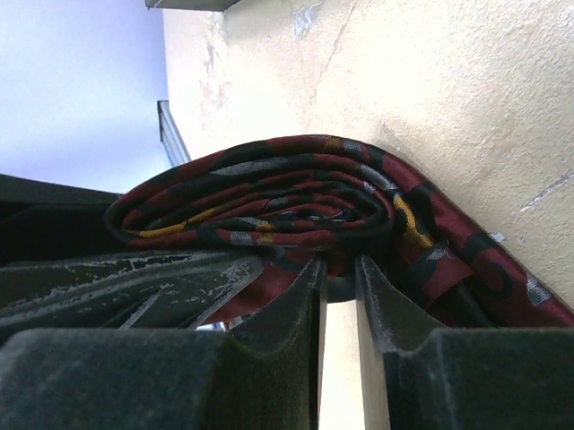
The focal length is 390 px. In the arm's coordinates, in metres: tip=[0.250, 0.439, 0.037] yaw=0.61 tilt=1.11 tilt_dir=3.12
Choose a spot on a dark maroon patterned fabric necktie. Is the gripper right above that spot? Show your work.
Dark maroon patterned fabric necktie: at (300, 196)
Spot straight below the gripper: (341, 261)
Error right in the image ≈ -0.011 m
Error up in the image ≈ 0.025 m
Image right, in the arm's axes = (cos(yaw), sin(yaw)) = (cos(0.61), sin(0.61)) = (0.820, 0.573)
Image up, in the arm's axes = (-sin(yaw), cos(yaw)) = (-0.573, 0.820)
Move = error right × image right + error up × image up = -0.011 × (0.820, 0.573) + 0.025 × (-0.573, 0.820) = (-0.023, 0.014) m
Target = tip + move = (0.250, 0.439) + (-0.023, 0.014) = (0.227, 0.453) m
Length of the move = √((-0.023)² + 0.014²) = 0.027 m
Lined up (within 0.02 m)? 0.027 ≥ 0.02, so no
